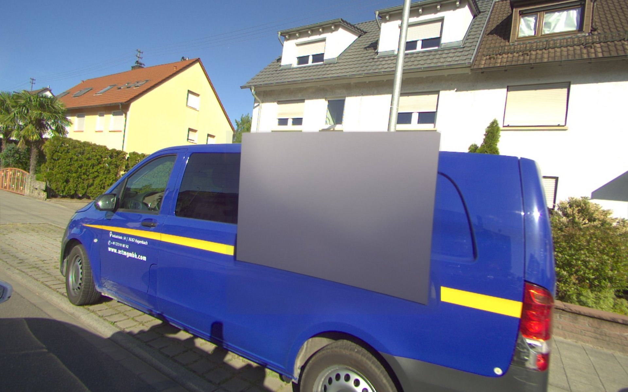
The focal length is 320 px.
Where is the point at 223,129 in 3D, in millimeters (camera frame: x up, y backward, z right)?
(6221, -27580, -7884)

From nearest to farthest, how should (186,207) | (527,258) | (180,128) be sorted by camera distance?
(527,258)
(186,207)
(180,128)

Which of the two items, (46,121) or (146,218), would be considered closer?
(146,218)

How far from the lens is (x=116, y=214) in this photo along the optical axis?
327 centimetres

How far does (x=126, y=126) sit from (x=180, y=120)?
3951 mm

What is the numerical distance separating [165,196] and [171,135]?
911 inches

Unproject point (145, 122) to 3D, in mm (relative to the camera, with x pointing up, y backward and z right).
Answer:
(5343, -21913, -11549)

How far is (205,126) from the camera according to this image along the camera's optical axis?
26059 millimetres

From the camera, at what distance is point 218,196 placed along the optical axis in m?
2.52

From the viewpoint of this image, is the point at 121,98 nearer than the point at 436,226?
No

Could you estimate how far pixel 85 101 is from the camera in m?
25.1

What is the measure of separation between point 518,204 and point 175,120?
84.0 feet

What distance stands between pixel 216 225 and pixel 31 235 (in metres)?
7.18

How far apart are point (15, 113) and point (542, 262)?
76.8 ft

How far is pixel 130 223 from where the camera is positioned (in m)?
3.10

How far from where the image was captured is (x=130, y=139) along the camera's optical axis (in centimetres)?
2118

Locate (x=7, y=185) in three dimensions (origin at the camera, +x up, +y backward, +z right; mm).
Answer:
(922, -15653, -14964)

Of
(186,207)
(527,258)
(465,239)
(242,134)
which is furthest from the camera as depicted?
(242,134)

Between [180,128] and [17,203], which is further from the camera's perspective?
[180,128]

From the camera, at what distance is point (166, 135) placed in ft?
76.4

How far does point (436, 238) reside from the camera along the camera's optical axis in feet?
5.65

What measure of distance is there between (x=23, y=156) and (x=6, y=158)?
2.60ft

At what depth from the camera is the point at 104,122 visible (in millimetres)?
23015
